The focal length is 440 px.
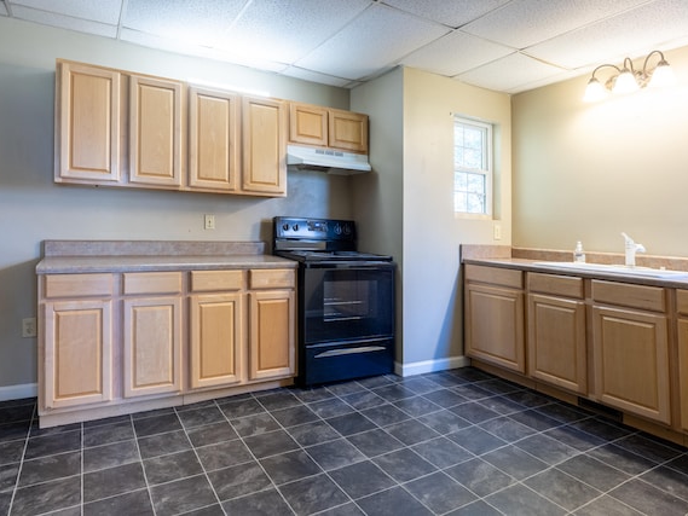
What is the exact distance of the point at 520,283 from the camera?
3.06m

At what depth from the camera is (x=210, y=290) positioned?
2677mm

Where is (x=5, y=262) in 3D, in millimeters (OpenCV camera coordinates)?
(-2080, 30, 2656)

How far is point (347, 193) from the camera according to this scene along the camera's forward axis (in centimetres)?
384

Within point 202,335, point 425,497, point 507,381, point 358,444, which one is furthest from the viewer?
point 507,381

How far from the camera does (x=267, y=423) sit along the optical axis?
7.95 feet

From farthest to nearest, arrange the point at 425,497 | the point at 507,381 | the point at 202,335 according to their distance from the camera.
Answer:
the point at 507,381
the point at 202,335
the point at 425,497

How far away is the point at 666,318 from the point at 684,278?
0.81 feet

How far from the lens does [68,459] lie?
198cm

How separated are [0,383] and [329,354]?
6.73 feet

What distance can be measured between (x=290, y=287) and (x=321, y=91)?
5.76 feet

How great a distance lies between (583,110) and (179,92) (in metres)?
2.89

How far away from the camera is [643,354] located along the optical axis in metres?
2.35

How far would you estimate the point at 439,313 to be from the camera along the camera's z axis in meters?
3.48

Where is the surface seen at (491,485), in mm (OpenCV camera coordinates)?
(613, 947, 1849)

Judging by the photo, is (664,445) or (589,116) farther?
(589,116)

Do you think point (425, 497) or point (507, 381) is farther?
point (507, 381)

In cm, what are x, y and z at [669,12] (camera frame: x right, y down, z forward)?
(173, -131, 239)

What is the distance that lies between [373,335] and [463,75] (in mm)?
2109

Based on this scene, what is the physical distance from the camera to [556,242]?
3.55 meters

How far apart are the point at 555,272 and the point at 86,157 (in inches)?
117

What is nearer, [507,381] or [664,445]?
[664,445]

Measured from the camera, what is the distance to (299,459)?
202 centimetres
